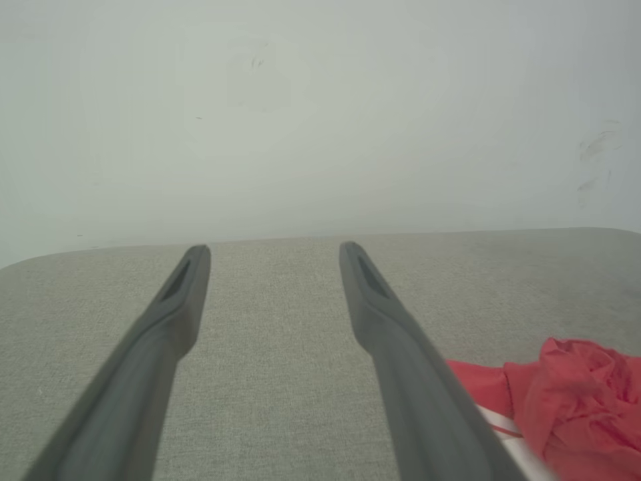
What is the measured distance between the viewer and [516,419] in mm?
227

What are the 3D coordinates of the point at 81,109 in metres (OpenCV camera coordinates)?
(-0.422, -0.231, 0.521)

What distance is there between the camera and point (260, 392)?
261 mm

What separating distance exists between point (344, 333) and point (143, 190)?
50.5 cm

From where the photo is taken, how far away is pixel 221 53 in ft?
1.713

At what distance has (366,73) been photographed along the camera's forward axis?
22.85 inches

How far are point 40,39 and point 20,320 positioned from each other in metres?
0.460

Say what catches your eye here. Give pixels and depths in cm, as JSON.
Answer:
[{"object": "garment", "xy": [597, 408], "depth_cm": 18.3}]

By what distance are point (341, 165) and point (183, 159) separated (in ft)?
1.006

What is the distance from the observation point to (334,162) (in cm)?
64.6

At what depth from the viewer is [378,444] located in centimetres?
23.6

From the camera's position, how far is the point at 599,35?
2.034 feet

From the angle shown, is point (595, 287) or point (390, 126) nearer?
point (595, 287)

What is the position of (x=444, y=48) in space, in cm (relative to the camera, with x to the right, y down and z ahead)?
(22.1, -34.4, 58.5)

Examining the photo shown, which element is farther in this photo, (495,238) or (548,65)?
(548,65)

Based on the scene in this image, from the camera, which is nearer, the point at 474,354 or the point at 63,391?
the point at 63,391

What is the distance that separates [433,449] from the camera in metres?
0.056

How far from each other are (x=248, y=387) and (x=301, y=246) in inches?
9.93
